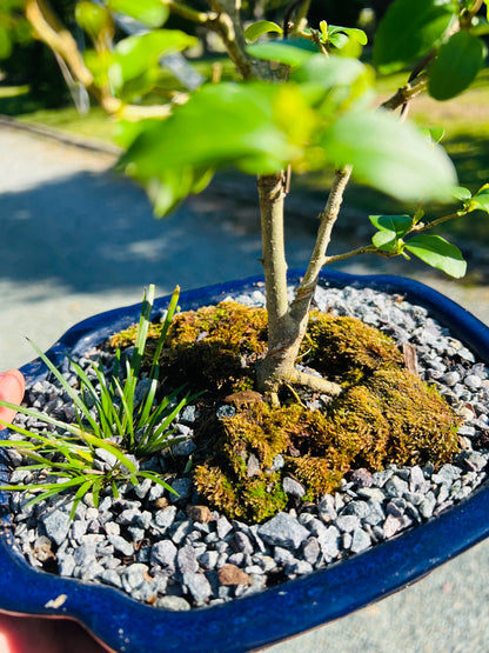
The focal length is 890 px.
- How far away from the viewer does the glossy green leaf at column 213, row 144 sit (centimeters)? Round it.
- Around 17 cm
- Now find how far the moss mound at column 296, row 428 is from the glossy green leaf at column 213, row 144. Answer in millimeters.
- Around 165 mm
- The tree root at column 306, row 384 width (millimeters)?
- Around 6 mm
